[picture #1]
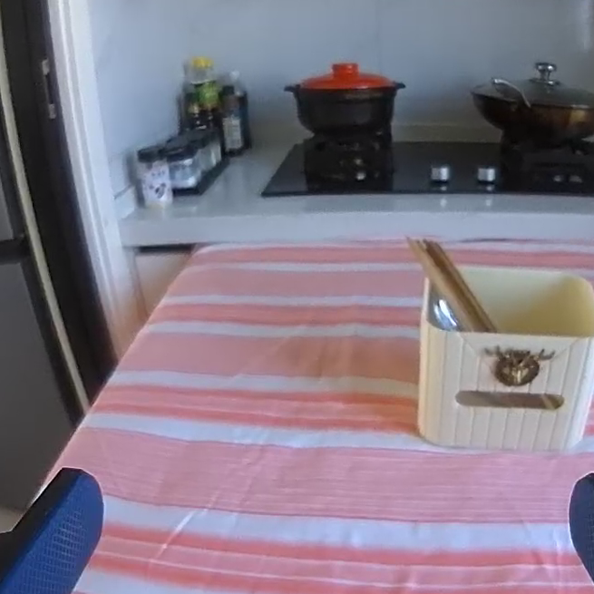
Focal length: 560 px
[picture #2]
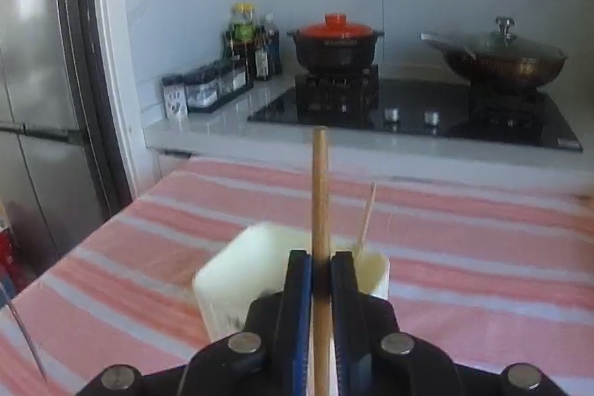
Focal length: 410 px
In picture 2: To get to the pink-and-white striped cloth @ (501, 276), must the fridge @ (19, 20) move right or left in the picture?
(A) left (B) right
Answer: (B) right
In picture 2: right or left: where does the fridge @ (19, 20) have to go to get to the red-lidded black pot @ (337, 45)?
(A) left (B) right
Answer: (B) right
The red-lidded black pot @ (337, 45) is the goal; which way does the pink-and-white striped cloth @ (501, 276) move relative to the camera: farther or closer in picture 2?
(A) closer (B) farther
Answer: (B) farther
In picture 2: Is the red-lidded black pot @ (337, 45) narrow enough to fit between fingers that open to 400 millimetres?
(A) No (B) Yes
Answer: (B) Yes
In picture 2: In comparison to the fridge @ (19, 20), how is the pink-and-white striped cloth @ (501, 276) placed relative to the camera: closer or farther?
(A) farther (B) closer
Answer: (B) closer
